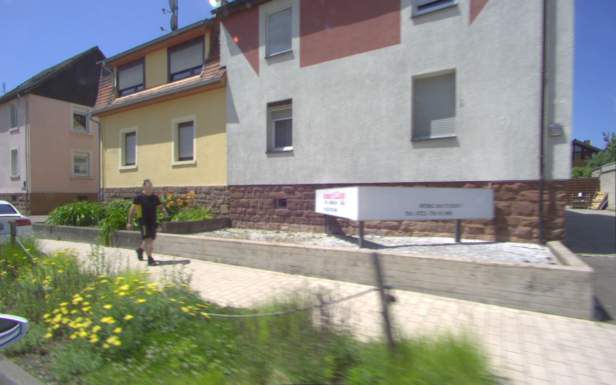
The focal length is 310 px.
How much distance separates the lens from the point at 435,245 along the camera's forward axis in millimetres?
6102

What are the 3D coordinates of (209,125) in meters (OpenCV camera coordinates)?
(-3.47, -2.45, 11.03)

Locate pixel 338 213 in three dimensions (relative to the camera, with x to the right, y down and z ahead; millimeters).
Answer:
(642, 319, 6777)

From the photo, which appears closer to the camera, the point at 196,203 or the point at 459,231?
the point at 459,231

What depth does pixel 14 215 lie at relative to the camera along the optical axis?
7.19m

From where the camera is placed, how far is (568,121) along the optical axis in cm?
593

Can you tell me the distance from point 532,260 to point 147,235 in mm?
7115

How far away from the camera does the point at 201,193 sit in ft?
36.6

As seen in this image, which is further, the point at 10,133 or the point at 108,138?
the point at 10,133

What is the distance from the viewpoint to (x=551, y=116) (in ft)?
19.9

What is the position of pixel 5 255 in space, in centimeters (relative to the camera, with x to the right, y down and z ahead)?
(-511, 93, 532)

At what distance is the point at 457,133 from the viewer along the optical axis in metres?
6.93

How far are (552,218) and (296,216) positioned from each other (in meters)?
5.89

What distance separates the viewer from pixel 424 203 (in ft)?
19.8

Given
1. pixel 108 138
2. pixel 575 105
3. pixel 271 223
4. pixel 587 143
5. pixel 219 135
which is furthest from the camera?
pixel 587 143

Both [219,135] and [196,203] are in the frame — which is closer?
[196,203]

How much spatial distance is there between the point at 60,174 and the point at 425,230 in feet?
74.0

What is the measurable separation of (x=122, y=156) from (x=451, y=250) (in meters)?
13.7

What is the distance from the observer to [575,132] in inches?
229

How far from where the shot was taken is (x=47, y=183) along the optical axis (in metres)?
19.5

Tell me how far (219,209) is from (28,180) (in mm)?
16077

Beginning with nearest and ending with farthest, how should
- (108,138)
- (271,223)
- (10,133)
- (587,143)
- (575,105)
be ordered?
(575,105) < (271,223) < (108,138) < (10,133) < (587,143)

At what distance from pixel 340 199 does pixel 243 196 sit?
4398 mm
